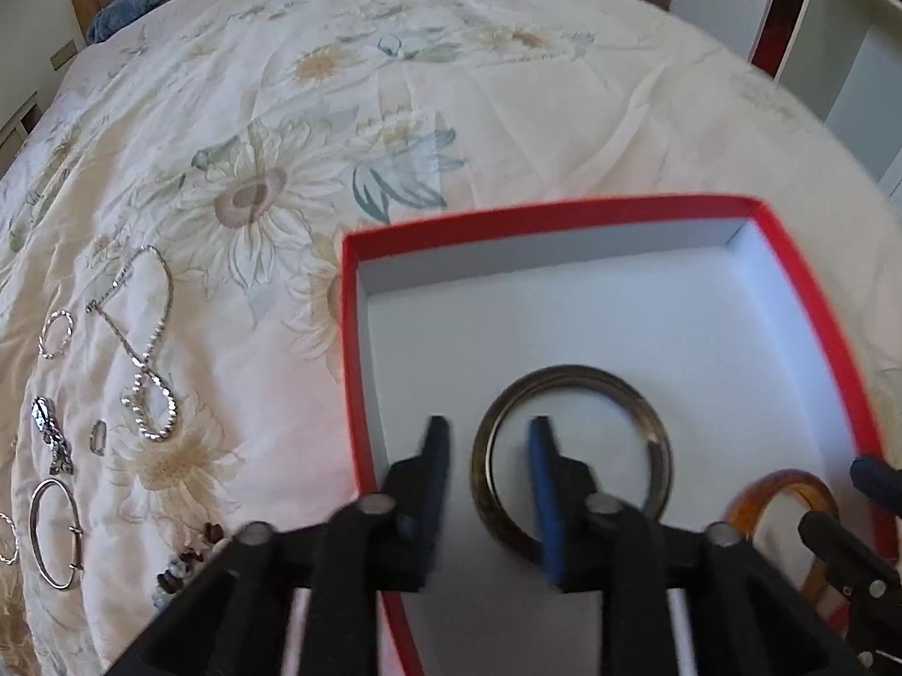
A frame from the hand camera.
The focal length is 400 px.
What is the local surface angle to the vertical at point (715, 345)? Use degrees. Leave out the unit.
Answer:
84
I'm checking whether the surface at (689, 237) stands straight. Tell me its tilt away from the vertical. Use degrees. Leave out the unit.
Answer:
13
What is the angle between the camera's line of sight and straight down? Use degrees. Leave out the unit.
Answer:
28
